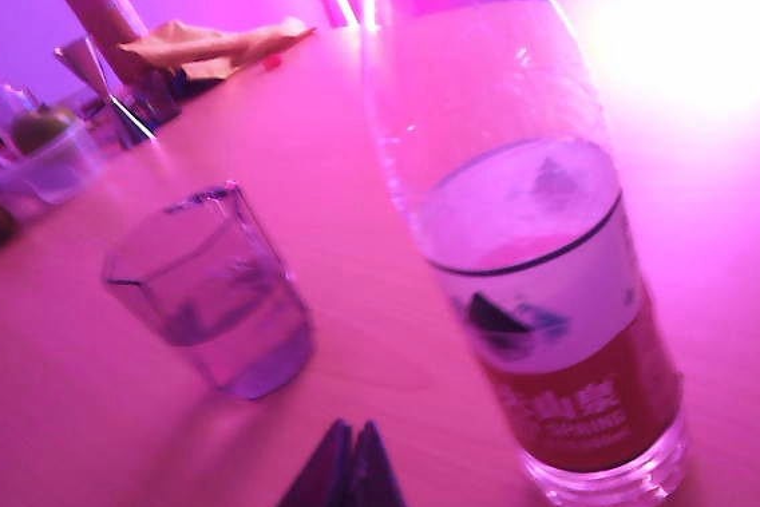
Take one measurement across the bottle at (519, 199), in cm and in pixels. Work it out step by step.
True span ≈ 5.7 cm
Endpoints: (411, 231), (615, 171)
Span in the image = √((615 − 411)² + (231 − 171)²) = 213 px
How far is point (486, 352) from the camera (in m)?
0.185
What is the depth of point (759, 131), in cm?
37.6
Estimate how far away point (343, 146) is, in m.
0.616
